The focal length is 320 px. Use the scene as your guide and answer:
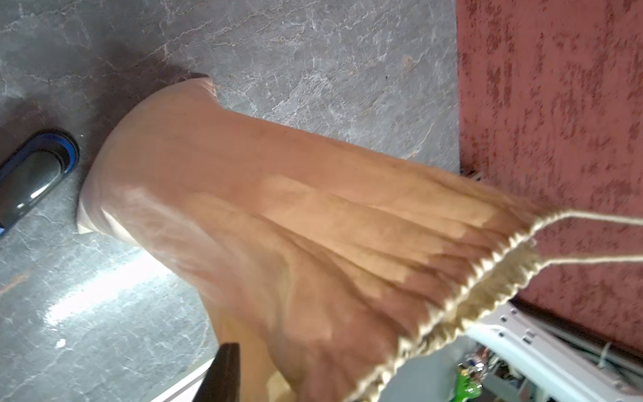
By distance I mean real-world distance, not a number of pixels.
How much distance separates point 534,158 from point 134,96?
0.695 metres

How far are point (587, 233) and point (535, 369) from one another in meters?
0.346

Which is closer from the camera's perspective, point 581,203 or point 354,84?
point 354,84

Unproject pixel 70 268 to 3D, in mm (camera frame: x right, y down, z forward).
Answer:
(-244, 62, 280)

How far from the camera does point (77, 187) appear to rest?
268mm

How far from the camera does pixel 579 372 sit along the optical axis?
1.408 ft

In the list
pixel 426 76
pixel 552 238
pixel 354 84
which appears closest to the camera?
pixel 354 84

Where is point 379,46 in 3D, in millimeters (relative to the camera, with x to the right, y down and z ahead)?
(84, -219, 483)

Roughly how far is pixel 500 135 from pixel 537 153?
6.8 cm

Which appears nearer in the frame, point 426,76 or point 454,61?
point 426,76

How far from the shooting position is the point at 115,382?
333 millimetres

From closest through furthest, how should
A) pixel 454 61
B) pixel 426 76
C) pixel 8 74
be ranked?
pixel 8 74 → pixel 426 76 → pixel 454 61

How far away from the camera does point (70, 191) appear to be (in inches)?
10.44

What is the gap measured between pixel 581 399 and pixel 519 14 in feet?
1.755

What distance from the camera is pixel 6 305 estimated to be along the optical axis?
253 mm

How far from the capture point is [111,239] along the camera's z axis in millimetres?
298

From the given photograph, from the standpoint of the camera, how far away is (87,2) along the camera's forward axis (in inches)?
9.49

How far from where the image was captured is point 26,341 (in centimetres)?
26.9

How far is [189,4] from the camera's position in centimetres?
29.7

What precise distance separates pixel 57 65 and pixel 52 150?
0.265 ft

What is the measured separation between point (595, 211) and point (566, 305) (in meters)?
0.214

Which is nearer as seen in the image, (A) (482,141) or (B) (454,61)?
(B) (454,61)

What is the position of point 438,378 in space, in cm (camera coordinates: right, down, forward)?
(26.0, 38.3, 82.4)
